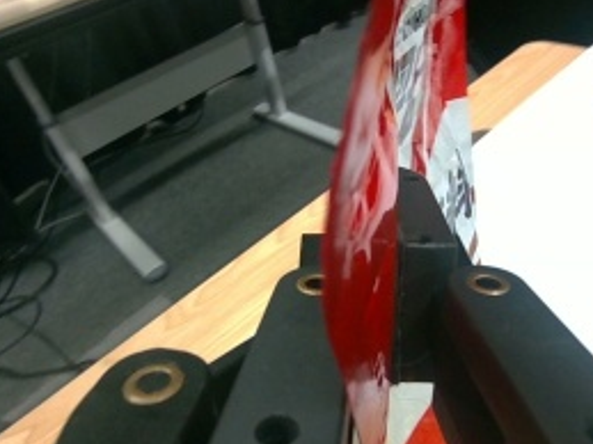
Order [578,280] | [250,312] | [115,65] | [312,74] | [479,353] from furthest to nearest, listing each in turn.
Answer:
1. [312,74]
2. [115,65]
3. [250,312]
4. [578,280]
5. [479,353]

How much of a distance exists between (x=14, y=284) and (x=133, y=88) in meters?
0.69

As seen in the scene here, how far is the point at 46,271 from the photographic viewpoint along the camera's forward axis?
5.183ft

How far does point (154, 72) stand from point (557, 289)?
1.54 m

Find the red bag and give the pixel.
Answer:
(397,81)

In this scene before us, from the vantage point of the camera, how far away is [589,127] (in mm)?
454

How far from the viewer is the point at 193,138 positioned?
204.9cm

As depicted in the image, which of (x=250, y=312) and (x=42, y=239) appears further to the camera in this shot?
(x=42, y=239)

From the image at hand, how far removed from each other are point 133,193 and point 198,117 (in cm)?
52.7

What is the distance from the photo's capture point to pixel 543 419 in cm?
5.0

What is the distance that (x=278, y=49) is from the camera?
2.44 meters

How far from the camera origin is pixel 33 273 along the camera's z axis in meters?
1.59

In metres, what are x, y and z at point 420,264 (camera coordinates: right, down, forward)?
(0.021, 0.007, 0.081)

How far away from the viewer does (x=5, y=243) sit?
1.57 m

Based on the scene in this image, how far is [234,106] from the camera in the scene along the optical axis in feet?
7.19

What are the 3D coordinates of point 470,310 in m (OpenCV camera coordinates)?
(0.025, 0.013, 0.069)

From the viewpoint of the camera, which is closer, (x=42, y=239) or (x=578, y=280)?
(x=578, y=280)

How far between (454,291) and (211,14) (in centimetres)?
211.2
